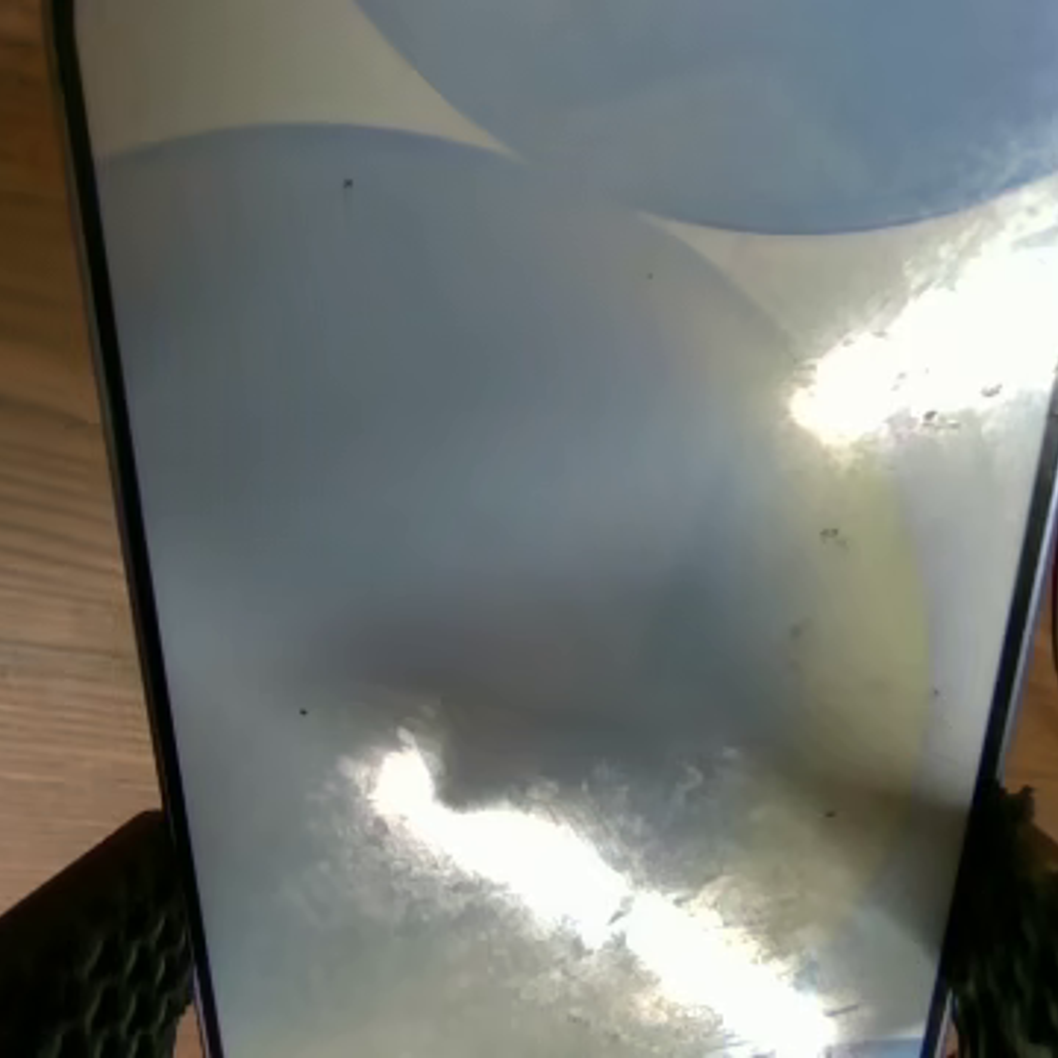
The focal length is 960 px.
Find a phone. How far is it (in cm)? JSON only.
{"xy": [598, 289], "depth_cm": 7.0}
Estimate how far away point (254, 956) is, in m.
0.092
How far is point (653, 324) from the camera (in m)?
0.071
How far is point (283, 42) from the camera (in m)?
0.065
